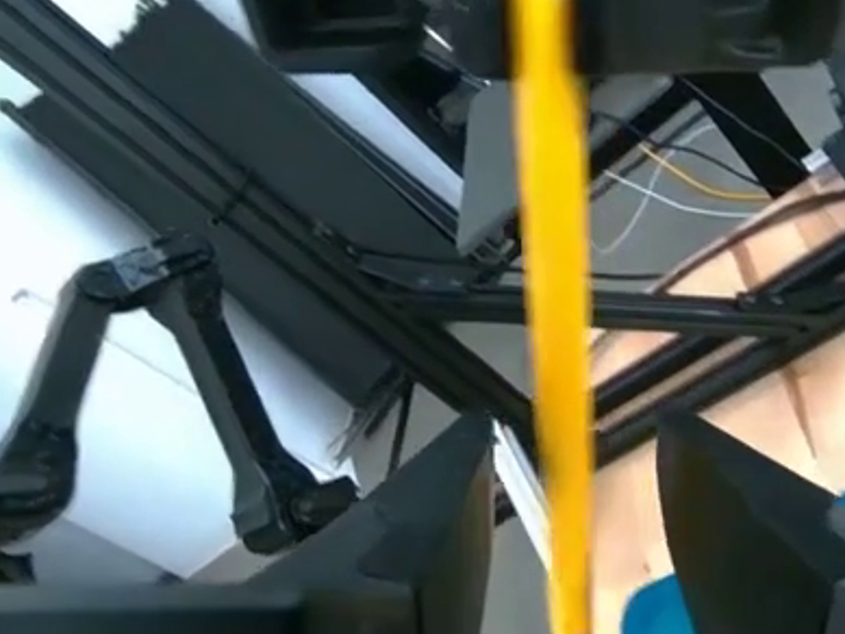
Side offset from my fingertips to the yellow pencil at column 539, row 9? Tell me briefly.
Best guess: 0.008 m to the left.
vertical distance from gripper axis to the yellow pencil at column 539, row 9 (end-effector frame)? Tell me briefly.
A correction of 0.061 m up.
